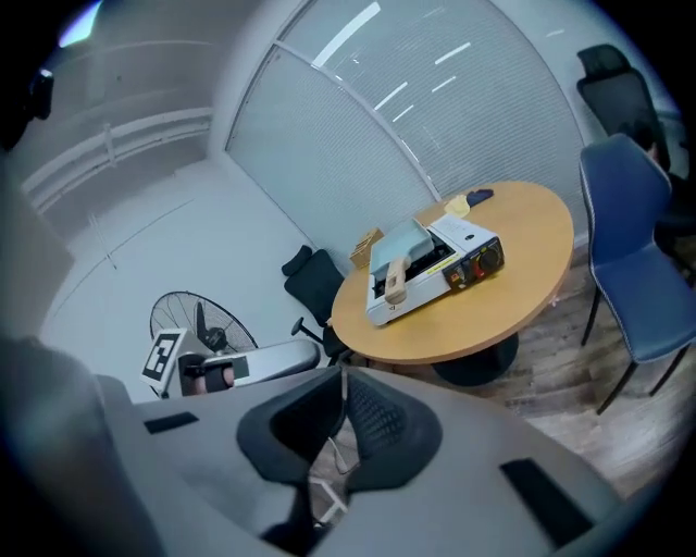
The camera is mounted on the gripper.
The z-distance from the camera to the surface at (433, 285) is 31.7 cm.
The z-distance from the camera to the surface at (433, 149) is 70.1 cm.
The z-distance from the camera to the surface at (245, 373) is 9.4 cm.
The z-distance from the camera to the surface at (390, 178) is 89.8 cm.
